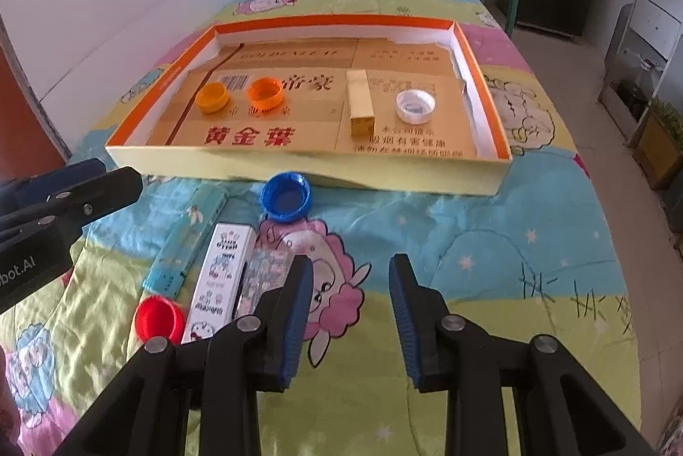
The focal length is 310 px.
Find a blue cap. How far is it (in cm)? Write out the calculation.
Pixel: (286, 196)
Opposite edges: (260, 197), (311, 197)
Apparent size = 311 − 260 = 51 px
Real size ≈ 3.2 cm
Distance = focal length × real size / apparent size = 310 × 3.2 / 51 = 19.5 cm
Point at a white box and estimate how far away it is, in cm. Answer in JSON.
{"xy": [220, 280], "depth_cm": 15.0}
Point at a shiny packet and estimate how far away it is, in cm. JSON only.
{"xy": [263, 275], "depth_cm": 14.5}
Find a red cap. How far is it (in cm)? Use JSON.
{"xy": [159, 317], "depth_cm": 13.9}
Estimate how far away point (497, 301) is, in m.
0.147
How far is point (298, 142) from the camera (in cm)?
22.8
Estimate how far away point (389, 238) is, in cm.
17.4
